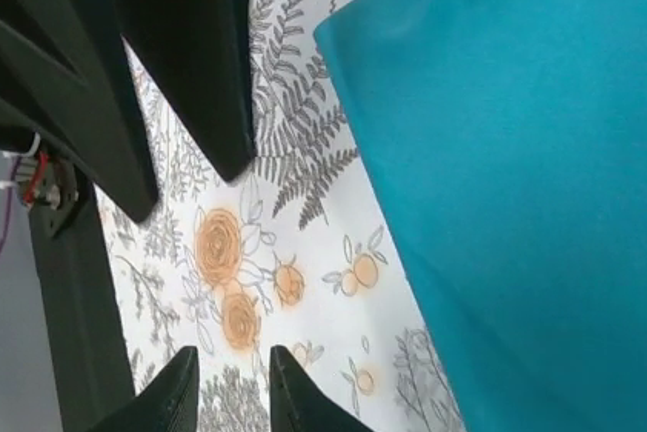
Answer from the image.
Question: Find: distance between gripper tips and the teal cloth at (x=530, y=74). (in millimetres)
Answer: approx. 119 millimetres

